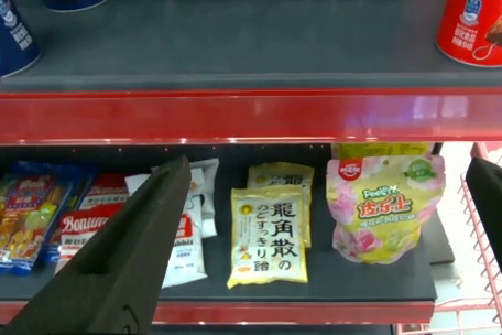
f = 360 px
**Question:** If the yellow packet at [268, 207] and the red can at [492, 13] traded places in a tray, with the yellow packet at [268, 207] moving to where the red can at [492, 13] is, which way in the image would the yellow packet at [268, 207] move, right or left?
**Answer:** right

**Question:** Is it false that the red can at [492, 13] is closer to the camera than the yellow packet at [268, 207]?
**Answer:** no

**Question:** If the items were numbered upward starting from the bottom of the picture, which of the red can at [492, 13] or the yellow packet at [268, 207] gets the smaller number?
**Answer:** the yellow packet

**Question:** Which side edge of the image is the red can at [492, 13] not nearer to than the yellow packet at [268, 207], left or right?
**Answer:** left

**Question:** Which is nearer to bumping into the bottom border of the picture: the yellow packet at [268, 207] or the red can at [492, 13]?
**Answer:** the yellow packet

